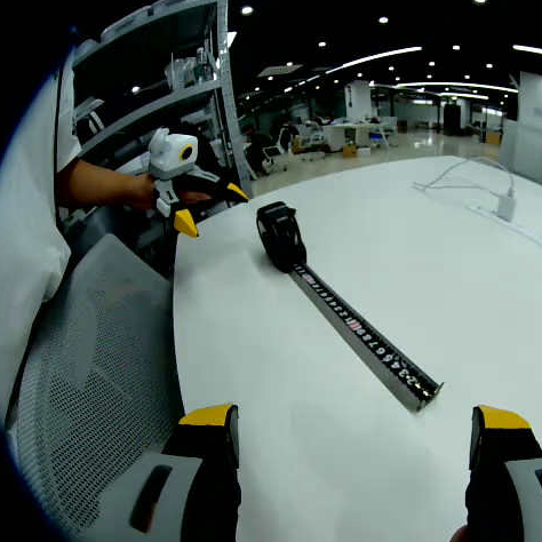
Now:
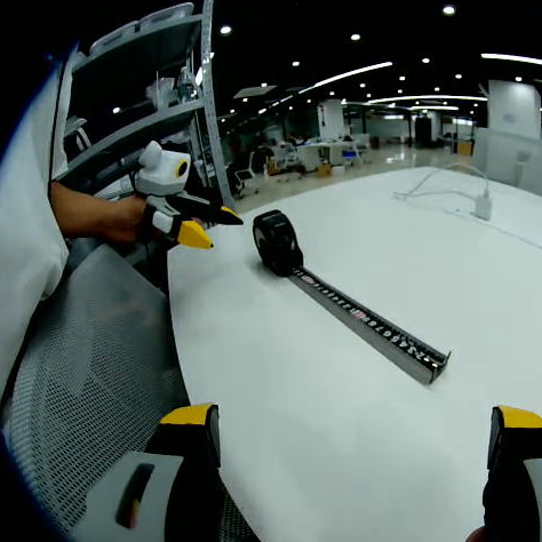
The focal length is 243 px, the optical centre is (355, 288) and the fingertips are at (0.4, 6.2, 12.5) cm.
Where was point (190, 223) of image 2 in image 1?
[181, 213]
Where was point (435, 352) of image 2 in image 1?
[427, 379]
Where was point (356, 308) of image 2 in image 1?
[352, 317]
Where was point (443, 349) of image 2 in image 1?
[434, 377]
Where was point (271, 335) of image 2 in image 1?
[265, 338]
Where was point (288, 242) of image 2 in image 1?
[290, 238]
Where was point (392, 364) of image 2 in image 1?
[382, 384]
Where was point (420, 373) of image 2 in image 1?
[409, 399]
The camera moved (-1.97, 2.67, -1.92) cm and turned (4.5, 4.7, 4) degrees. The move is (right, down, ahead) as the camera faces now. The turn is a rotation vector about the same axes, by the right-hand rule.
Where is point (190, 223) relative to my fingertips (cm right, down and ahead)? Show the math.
Match in image 1: (181, 213)
Lens distortion: too large to triangulate
Estimated depth ≈ 21.9 cm
Right of the camera ≈ -18.4 cm
Down from the camera ≈ -7.2 cm
Offset = (right, down, depth) - fingertips = (-18.4, -7.2, 21.9) - (0.4, 6.2, 12.5) = (-18.8, -13.4, 9.4) cm
If I closed now, would that point be between the fingertips? no
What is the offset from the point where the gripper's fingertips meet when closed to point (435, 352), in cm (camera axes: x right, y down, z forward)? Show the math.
Match in image 1: (427, 379)
Lens distortion: small
With the camera's turn undone = (427, 379) rotated by (-4.5, -4.7, -4) degrees = (415, 394)
Shift in y = 394 - 352 = 42 px
Pixels from centre = 394 - 288 = 106 px
Depth = (focal length × move down - pixels from centre × move ahead) / shift = (243 × 2.67 - 106 × (-1.92)) / 42 = (648.81 - (-203.52)) / 42 = 852.33 / 42 = 20.3 cm
Right of the camera ≈ 7.1 cm
Down from the camera ≈ 5.8 cm
Offset = (right, down, depth) - fingertips = (7.1, 5.8, 20.3) - (0.4, 6.2, 12.5) = (6.7, -0.4, 7.8) cm
If I closed now, would that point be between the fingertips? no
